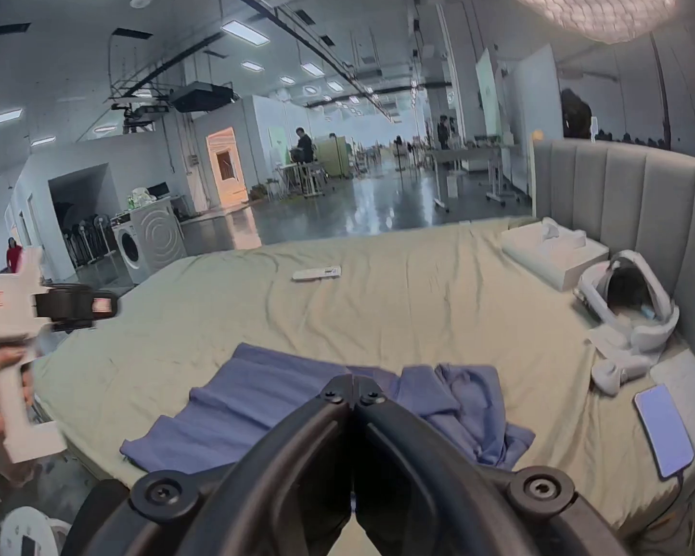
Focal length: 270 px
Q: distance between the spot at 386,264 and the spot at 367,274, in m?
about 0.082 m
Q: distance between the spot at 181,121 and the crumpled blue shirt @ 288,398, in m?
about 8.648 m
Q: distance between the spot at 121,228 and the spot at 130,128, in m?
about 5.734 m
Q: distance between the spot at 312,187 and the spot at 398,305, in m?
about 5.744 m
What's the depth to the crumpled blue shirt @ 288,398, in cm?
about 44.4 cm
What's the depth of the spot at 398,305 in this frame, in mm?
about 654 mm
